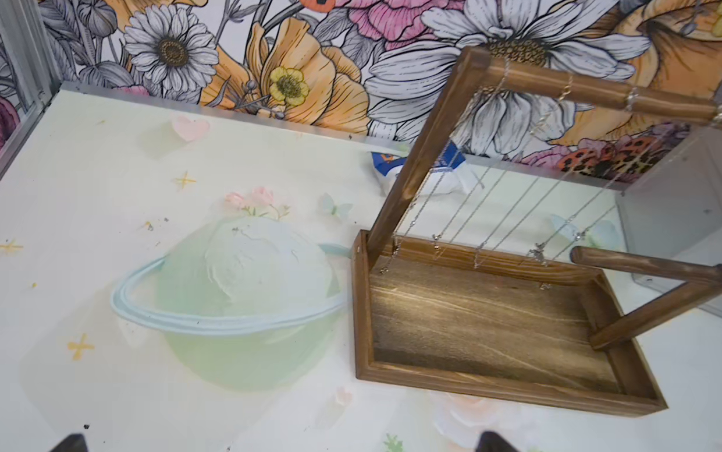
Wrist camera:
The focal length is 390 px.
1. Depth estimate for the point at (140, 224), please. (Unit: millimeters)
406 mm
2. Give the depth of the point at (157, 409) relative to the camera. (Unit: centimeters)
30.9 cm
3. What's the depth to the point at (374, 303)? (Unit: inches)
17.4 in
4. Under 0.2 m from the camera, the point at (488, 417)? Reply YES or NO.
NO
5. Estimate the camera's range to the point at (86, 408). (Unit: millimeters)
290 mm
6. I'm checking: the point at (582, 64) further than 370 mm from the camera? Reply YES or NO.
YES
